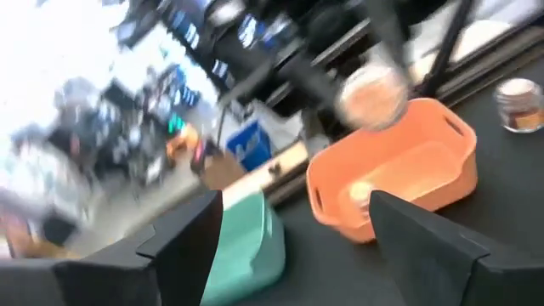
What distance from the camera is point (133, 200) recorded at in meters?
4.294

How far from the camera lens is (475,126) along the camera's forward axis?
1.287 ft

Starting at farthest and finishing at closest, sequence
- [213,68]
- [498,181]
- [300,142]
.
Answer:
[213,68]
[300,142]
[498,181]

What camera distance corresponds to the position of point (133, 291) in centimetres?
4.9

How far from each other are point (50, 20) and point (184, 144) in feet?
7.533

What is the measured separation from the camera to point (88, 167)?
4.199m

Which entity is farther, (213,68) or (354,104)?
(213,68)

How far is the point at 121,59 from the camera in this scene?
393.6 centimetres

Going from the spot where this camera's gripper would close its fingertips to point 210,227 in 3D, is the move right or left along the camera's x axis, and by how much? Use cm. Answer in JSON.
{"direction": "left", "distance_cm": 3.0}

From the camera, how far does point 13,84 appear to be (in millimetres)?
3605

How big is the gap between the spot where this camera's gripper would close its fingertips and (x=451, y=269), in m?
0.056

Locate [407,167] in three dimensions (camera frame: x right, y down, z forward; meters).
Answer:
(0.200, 0.017, 0.412)

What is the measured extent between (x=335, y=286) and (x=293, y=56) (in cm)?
29.2

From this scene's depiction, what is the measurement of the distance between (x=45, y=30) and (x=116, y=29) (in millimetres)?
834

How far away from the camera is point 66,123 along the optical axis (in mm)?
3919

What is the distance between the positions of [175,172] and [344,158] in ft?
12.750

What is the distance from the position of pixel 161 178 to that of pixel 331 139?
13.747 feet

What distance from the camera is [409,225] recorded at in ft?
0.261

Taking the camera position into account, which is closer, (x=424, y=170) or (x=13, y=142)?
(x=424, y=170)

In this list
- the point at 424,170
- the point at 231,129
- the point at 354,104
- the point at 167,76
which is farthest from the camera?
the point at 167,76

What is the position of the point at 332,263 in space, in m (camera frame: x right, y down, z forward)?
(0.082, 0.153, 0.387)

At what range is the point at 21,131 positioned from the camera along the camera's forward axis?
12.344 feet

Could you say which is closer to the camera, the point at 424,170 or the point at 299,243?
the point at 424,170

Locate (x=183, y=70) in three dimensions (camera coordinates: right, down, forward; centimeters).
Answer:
(-141.0, -131.2, 424.9)

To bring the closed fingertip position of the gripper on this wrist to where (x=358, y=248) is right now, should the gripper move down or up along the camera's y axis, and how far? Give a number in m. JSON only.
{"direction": "down", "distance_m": 0.109}

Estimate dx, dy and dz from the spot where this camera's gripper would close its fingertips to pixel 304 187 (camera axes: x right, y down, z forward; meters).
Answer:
(0.049, 0.043, 0.430)

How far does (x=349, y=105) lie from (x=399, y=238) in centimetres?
9.3
